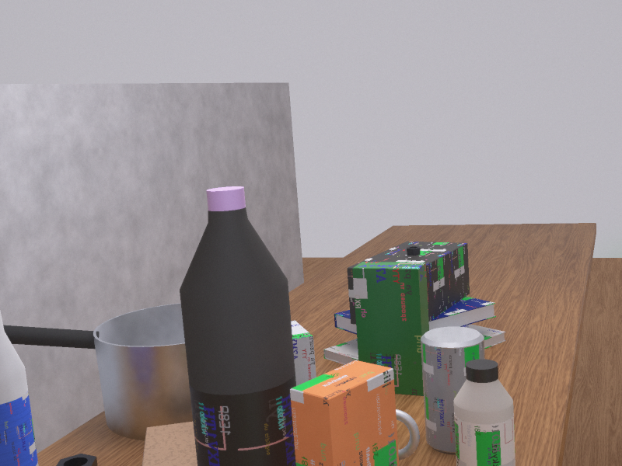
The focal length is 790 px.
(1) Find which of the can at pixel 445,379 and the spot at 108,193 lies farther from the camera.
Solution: the spot at 108,193
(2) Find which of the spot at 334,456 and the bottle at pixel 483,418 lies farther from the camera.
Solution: the bottle at pixel 483,418
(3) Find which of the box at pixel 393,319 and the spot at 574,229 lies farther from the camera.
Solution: the spot at 574,229
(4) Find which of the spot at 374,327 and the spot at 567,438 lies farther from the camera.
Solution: the spot at 567,438
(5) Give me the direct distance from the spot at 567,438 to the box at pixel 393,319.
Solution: 170.4 centimetres
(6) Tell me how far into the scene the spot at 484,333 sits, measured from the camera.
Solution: 118.6 centimetres
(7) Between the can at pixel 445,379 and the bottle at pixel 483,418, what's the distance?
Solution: 9.0 centimetres
